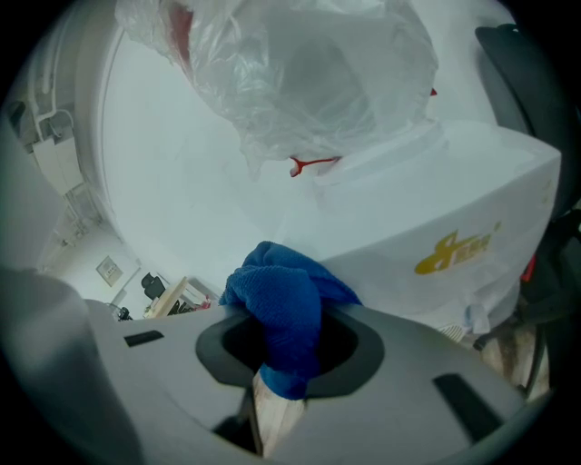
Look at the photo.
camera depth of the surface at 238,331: 6.1 cm.
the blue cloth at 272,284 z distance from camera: 7.6 cm.
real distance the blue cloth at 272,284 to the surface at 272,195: 33.1 cm.
